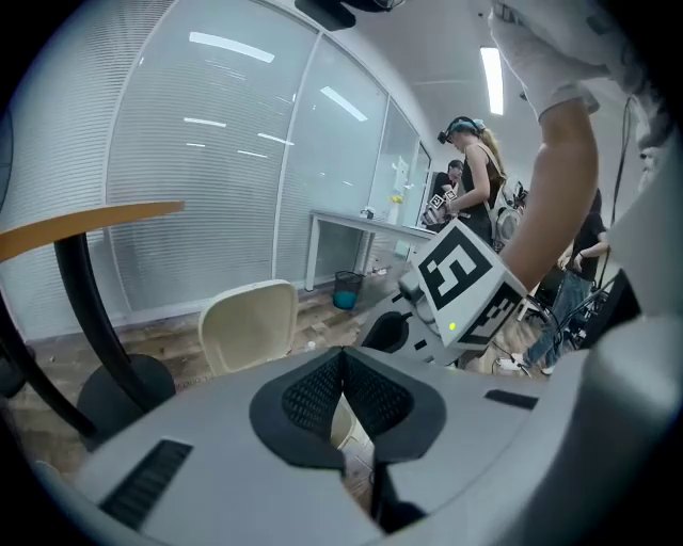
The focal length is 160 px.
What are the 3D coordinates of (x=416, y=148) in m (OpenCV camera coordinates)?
(1.246, -2.009, 2.093)

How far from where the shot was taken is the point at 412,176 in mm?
2291

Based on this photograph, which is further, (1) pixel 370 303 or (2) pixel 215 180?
(1) pixel 370 303

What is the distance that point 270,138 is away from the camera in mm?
818

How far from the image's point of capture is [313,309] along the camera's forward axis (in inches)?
46.81

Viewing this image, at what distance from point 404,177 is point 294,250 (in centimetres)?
200.5

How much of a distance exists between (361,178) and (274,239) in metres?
1.07

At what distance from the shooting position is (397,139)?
167.1 cm

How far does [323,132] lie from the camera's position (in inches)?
40.68

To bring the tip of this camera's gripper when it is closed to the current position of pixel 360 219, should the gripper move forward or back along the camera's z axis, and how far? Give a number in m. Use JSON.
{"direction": "forward", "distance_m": 0.822}

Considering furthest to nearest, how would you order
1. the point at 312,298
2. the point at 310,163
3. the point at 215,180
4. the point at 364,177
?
the point at 364,177 → the point at 312,298 → the point at 310,163 → the point at 215,180

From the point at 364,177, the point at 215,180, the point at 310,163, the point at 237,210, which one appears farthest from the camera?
the point at 364,177

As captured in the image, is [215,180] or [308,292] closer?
[215,180]

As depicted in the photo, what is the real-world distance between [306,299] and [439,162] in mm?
3722

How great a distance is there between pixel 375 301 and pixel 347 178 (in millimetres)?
1192

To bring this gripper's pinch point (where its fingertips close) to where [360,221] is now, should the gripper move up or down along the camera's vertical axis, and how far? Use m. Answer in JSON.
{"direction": "up", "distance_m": 0.356}

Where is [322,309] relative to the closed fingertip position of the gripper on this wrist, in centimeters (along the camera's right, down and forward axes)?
(-14.2, 24.0, 110.0)

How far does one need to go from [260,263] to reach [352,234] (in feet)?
3.27

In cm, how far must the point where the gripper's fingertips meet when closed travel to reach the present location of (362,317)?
115.4

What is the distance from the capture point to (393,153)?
1710 millimetres

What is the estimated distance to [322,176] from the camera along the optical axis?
1.20 meters

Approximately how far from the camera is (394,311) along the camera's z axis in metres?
0.18

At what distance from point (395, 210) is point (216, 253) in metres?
1.61

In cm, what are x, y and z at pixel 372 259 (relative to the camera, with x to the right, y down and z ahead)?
(43.9, -16.2, 212.0)

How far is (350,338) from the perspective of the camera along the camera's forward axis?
971mm

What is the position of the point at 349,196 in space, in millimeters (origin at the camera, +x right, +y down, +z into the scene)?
(91, -739, 1492)

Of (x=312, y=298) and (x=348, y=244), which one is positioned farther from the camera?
(x=348, y=244)
